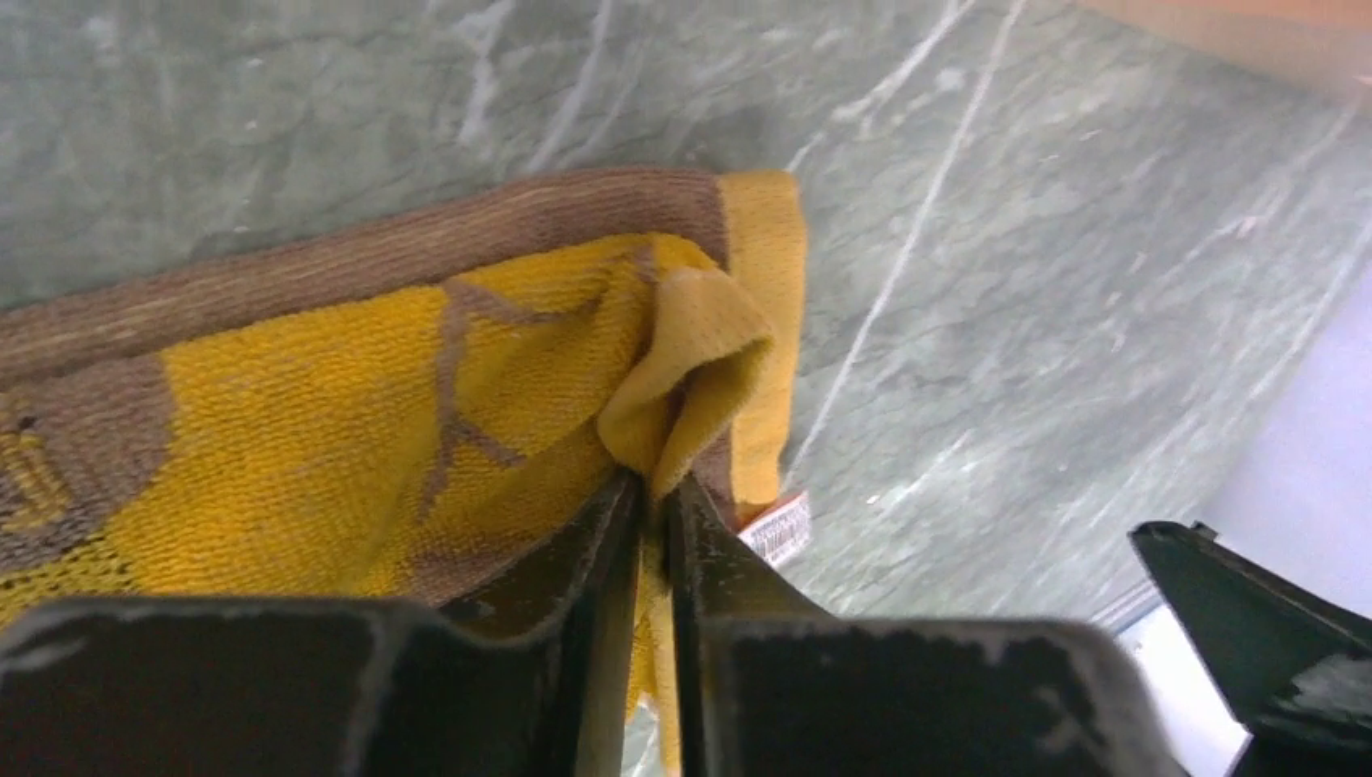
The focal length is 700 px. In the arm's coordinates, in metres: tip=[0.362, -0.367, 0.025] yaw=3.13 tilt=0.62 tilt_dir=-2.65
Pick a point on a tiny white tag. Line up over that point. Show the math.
Tiny white tag: pixel (774, 534)
Going straight down, the gripper lands at: (619, 434)
Gap right in the picture ≈ 0.040 m
Gap up in the picture ≈ -0.044 m
Picture right, in the arm's axes = (cos(yaw), sin(yaw)) = (cos(3.13), sin(3.13)) = (-1.000, 0.012)
Picture up, in the arm's axes = (-sin(yaw), cos(yaw)) = (-0.012, -1.000)
Move = gap right * picture right + gap up * picture up = 0.040 * (-1.000, 0.012) + (-0.044) * (-0.012, -1.000) = (-0.039, 0.044) m
Goal = tip + move = (0.362, -0.367) + (-0.039, 0.044) = (0.323, -0.323) m
Distance to move = sqrt((-0.039)^2 + 0.044^2) = 0.059 m
Already lined up (within 0.02 m)? 0.059 >= 0.02, so no
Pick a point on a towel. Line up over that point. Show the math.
Towel: pixel (316, 416)
Going straight down, the gripper lands at: (619, 434)
Gap right in the picture ≈ -0.057 m
Gap up in the picture ≈ 0.038 m
Picture right, in the arm's axes = (cos(yaw), sin(yaw)) = (cos(3.13), sin(3.13)) = (-1.000, 0.012)
Picture up, in the arm's axes = (-sin(yaw), cos(yaw)) = (-0.012, -1.000)
Move = gap right * picture right + gap up * picture up = -0.057 * (-1.000, 0.012) + 0.038 * (-0.012, -1.000) = (0.057, -0.039) m
Goal = tip + move = (0.362, -0.367) + (0.057, -0.039) = (0.419, -0.406) m
Distance to move = sqrt(0.057^2 + (-0.039)^2) = 0.069 m
Already lined up (within 0.02 m)? 0.069 >= 0.02, so no
